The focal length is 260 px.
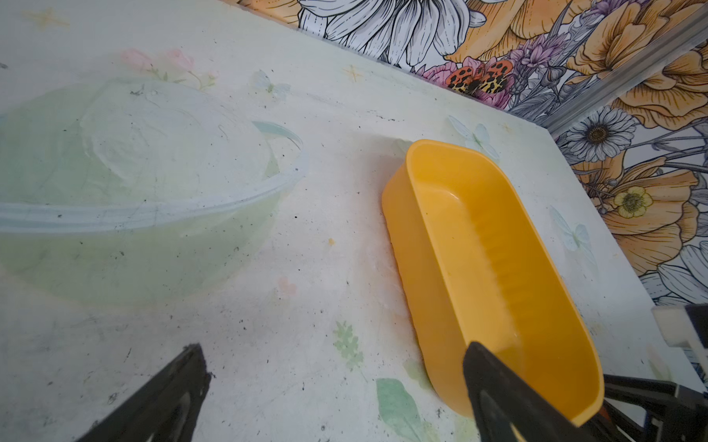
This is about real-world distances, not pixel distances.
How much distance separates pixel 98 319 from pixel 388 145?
0.330 metres

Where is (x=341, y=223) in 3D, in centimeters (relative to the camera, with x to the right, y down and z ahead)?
(-1.4, 0.2, 26.9)

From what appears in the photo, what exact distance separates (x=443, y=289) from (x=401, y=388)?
0.088 metres

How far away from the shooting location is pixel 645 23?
0.540m

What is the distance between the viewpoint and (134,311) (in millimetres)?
163

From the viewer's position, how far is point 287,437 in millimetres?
177

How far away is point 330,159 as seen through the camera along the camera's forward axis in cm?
30.1

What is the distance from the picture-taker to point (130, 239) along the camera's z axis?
177mm

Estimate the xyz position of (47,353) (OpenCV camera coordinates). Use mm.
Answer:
(-170, 69, 138)

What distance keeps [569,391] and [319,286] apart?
0.784ft

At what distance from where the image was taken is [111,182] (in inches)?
7.27

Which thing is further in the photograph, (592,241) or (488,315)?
(592,241)

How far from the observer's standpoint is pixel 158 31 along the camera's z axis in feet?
0.856

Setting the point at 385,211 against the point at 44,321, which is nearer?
the point at 44,321

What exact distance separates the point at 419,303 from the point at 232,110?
0.258 meters

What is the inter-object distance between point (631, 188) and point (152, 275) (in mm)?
902

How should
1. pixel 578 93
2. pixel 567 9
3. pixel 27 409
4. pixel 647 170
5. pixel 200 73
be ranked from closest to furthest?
pixel 27 409, pixel 200 73, pixel 567 9, pixel 647 170, pixel 578 93

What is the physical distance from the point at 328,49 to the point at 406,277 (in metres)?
0.336

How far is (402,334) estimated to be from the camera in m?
0.251

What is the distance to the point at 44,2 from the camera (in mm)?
216

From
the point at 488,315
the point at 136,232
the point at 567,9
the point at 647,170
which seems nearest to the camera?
the point at 136,232

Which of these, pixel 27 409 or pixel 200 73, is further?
pixel 200 73

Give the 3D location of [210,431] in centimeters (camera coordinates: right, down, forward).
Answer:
(-8.8, 11.9, 15.9)
